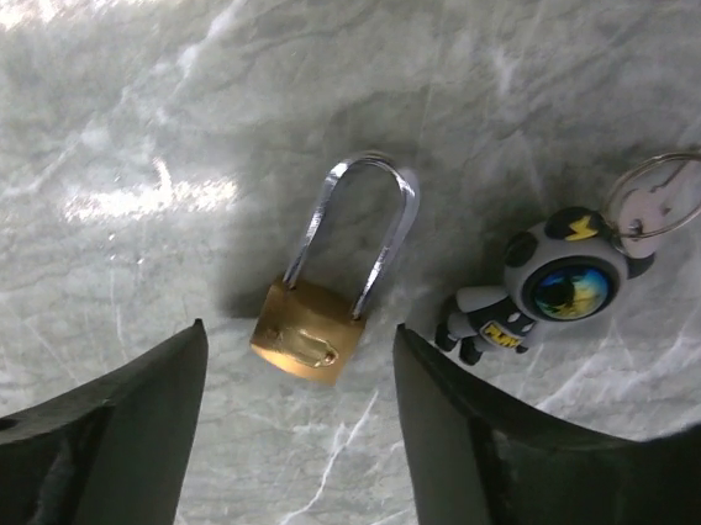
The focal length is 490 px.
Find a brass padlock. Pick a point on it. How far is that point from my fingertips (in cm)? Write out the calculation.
Where the fingertips would meet: pixel (297, 337), depth ≈ 14.9 cm
Brass padlock: pixel (310, 328), depth ≈ 14.2 cm
Forward = object depth - fingertip depth = 14.2 - 14.9 = -0.7 cm
Right of the fingertips ≈ 0.4 cm
Down from the fingertips ≈ -0.3 cm
Straight-line distance = √(forward² + right² + down²) = √((-0.7)² + 0.4² + (-0.3)²) = 0.9 cm
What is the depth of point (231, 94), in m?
0.121
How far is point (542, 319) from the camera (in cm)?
12.2
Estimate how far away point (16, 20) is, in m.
0.117
